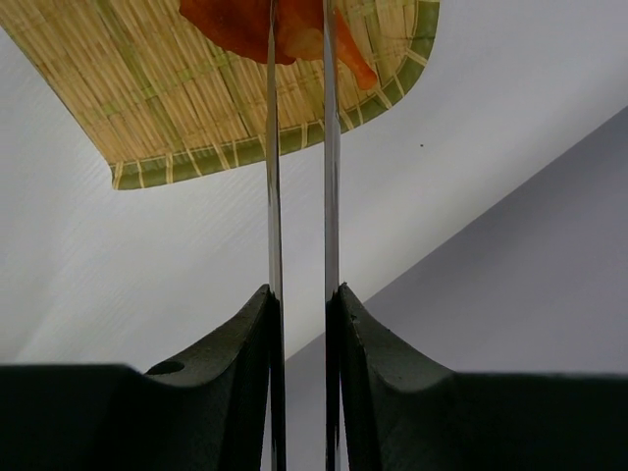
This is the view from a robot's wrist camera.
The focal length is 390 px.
<question>Pixel (610, 372) or pixel (112, 116): which one is nearer the camera?</question>
<answer>Pixel (112, 116).</answer>
<question>Which sits closer to the camera, pixel (530, 87) or pixel (125, 163), in this frame?</question>
<answer>Pixel (125, 163).</answer>
<question>Which one is farther, camera-wise: pixel (222, 112) or pixel (366, 374)?</question>
<answer>Pixel (222, 112).</answer>
<question>Camera-to-pixel (93, 141) range?</question>
<answer>About 8.2 inches.</answer>
<question>Using depth, how far is pixel (222, 112) from pixel (610, 372)?</question>
<answer>About 13.7 inches.</answer>
